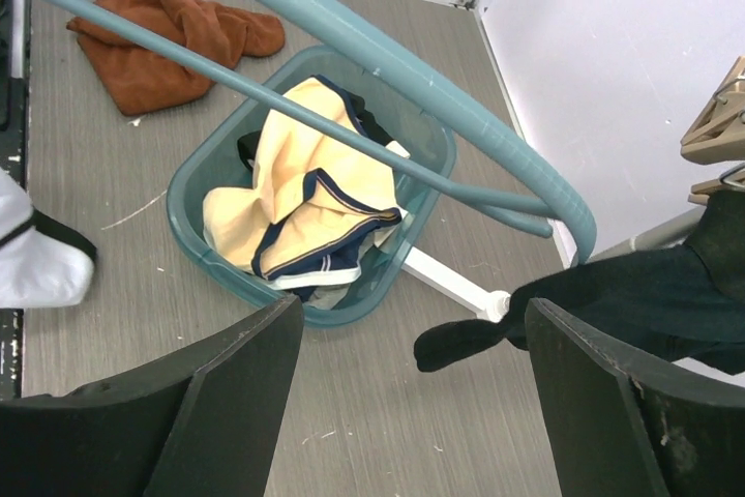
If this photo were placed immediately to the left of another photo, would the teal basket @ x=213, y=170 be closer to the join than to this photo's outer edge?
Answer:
No
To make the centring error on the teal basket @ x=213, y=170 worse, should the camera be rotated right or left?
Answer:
Right
